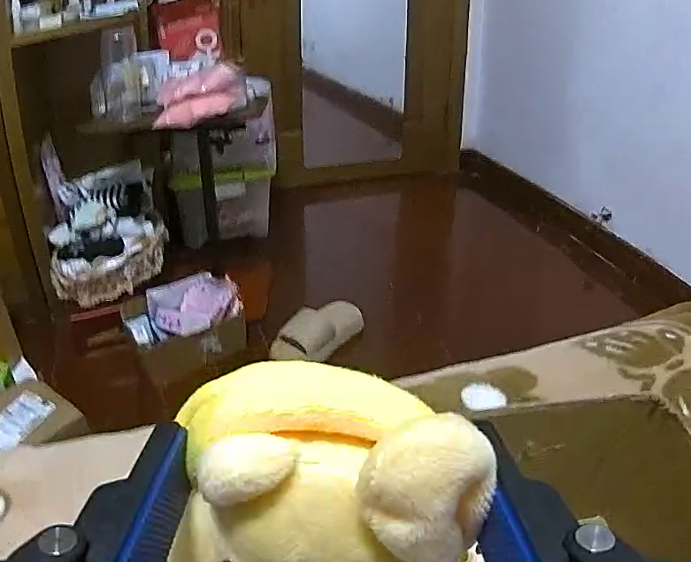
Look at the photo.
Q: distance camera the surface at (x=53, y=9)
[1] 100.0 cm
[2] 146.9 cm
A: 1
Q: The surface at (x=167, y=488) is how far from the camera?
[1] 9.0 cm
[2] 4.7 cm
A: 1
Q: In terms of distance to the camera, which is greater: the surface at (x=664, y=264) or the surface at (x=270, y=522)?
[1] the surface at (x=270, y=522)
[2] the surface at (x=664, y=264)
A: 2
